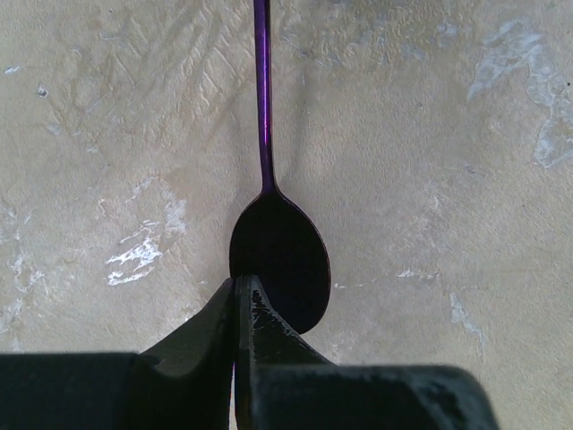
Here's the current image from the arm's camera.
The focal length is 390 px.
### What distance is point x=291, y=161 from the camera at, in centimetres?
Point x=291, y=161 sits about 14.6cm away.

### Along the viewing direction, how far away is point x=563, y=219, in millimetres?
I'd say 155mm.

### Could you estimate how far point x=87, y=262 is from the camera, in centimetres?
It's 14.7cm away.

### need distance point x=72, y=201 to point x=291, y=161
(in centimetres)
Roughly 8.6cm in a straight line.

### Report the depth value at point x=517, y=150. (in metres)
0.150m or so.

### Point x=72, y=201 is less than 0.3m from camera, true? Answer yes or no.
Yes.

